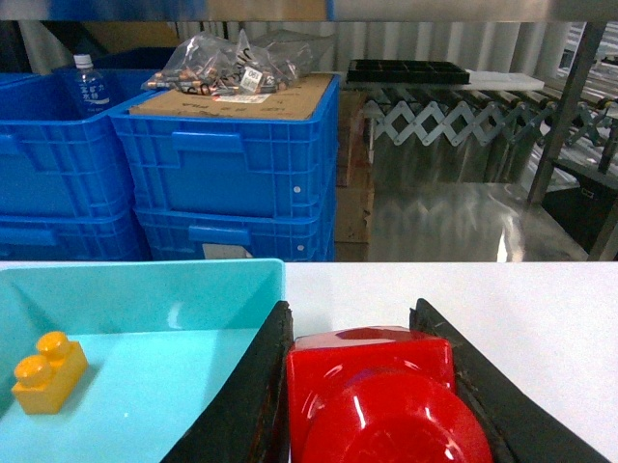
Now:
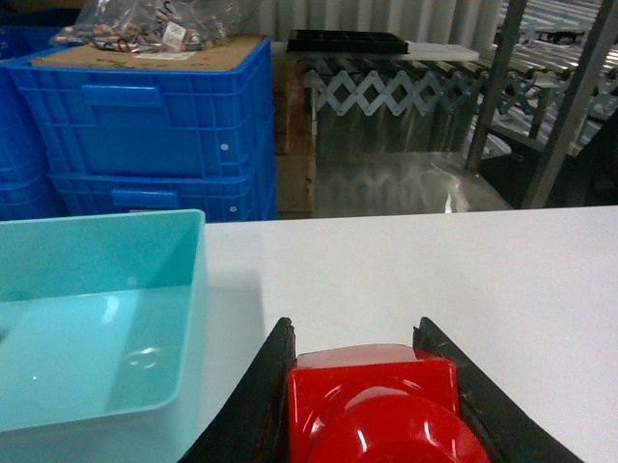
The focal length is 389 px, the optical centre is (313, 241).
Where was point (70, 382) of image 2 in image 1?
[158, 421]
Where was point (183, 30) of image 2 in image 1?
[260, 74]
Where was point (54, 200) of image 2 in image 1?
[136, 231]
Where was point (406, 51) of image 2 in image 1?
[467, 81]
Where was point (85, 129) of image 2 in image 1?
[170, 170]
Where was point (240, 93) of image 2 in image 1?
[316, 139]
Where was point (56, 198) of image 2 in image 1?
[138, 230]
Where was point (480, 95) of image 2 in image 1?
[543, 124]
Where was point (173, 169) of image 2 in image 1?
[246, 208]
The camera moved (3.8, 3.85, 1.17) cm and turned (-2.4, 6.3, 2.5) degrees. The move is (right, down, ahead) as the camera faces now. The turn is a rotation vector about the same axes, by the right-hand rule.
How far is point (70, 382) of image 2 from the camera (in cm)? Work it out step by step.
Same point in image 1: (158, 421)
Lens distortion: small
Without the rotation = (158, 421) rotated by (2.4, -6.3, -2.5) degrees = (118, 418)
Parallax in x = 118 - 70 = 48 px
Pixels from centre = 118 - 313 = -195 px
Depth = (focal length * move right - pixels from centre * move ahead) / parallax = (389 * 3.8 - (-195) * 1.17) / 48 = (1478.2 - (-228.15)) / 48 = 1706.35 / 48 = 35.5 cm
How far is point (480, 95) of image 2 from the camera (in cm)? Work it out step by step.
Same point in image 1: (543, 124)
Lens distortion: small
Without the rotation = (543, 124) rotated by (2.4, -6.3, -2.5) degrees = (486, 104)
Parallax in y = 104 - 95 = 9 px, too small to triangulate
Depth ≈ 148.3 cm
